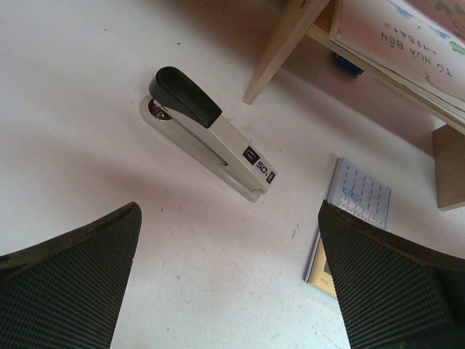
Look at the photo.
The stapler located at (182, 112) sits 25 centimetres from the camera.
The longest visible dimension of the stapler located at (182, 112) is 14 centimetres.
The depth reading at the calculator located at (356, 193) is 33 centimetres.
